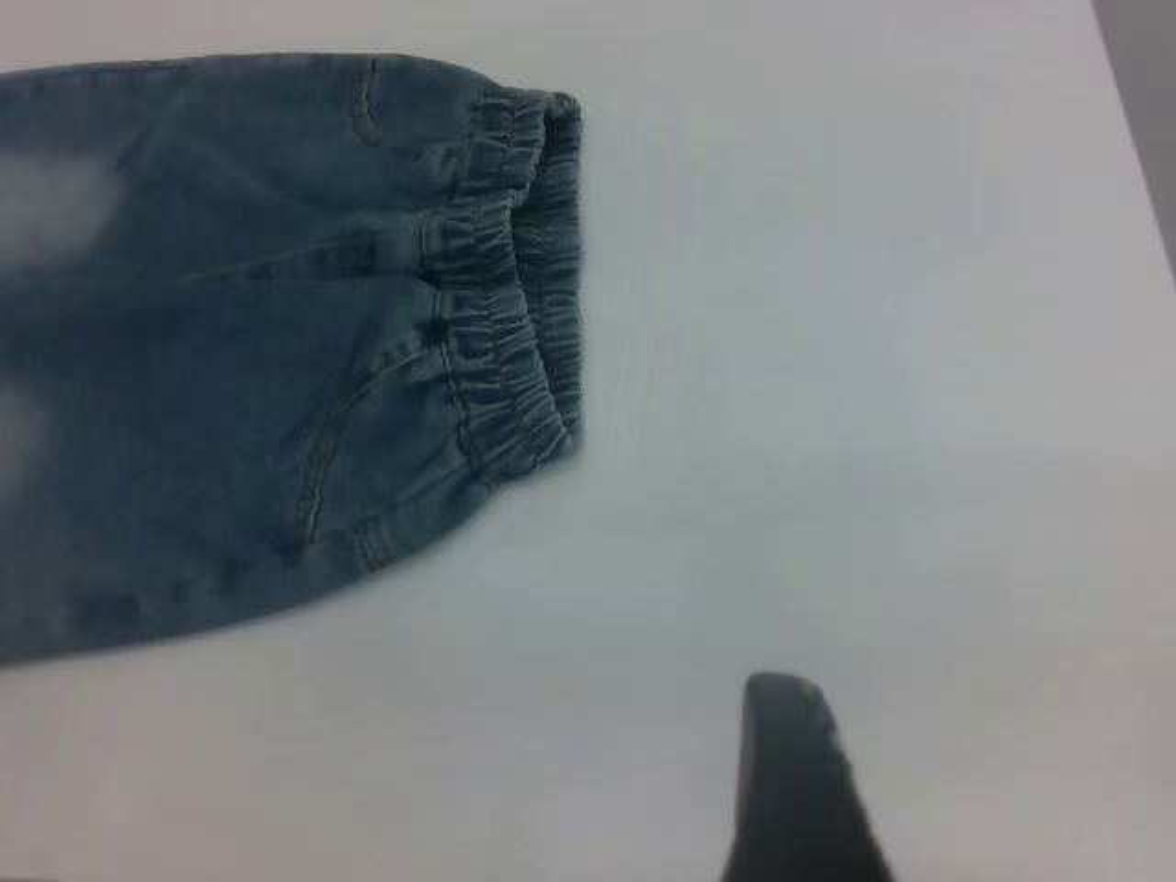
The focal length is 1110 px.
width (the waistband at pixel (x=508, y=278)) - 7 centimeters
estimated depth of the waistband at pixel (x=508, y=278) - 54 centimeters
